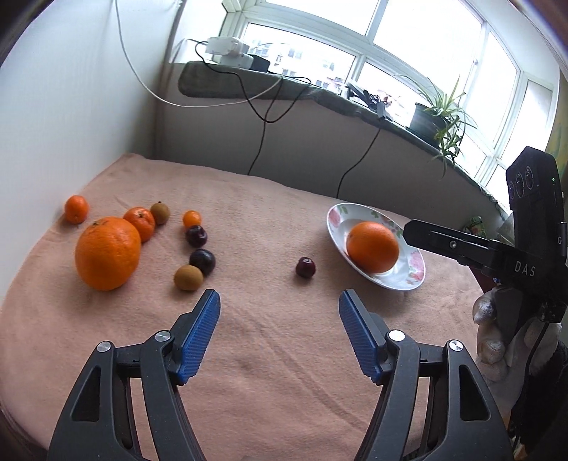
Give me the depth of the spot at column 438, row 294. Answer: I'd say 295 millimetres.
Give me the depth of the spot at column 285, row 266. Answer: I'd say 256 millimetres.
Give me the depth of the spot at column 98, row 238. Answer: I'd say 137 millimetres.
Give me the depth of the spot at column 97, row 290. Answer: I'd say 151 millimetres.
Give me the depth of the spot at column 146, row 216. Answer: I'd say 213 millimetres.
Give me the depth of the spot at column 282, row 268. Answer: I'd say 251 millimetres.
